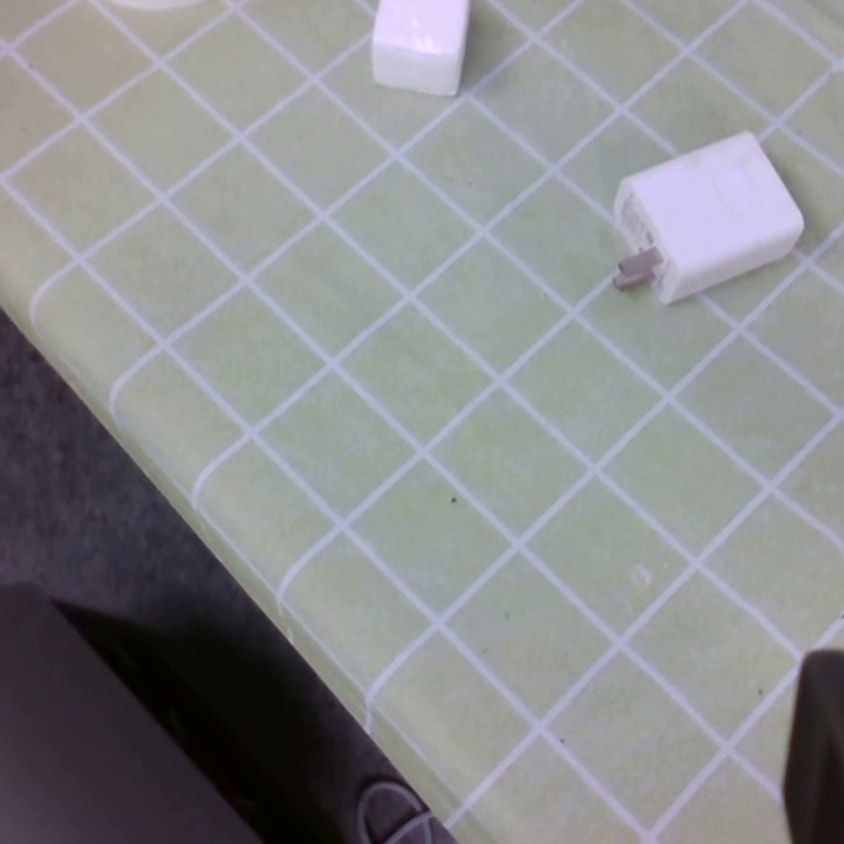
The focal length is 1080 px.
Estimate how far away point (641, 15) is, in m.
0.448
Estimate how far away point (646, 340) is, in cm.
40.2
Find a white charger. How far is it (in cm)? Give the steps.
Position in the image: (705, 217)
Edge pixels: (673, 159), (720, 281)
Size in pixels = √((720 - 673)² + (281 - 159)²) = 131 px
Actual size ≈ 4.8 cm
Distance = focal length × actual size / size in pixels = 1080 × 4.8 / 131 = 39.6 cm
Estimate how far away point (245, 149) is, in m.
0.425
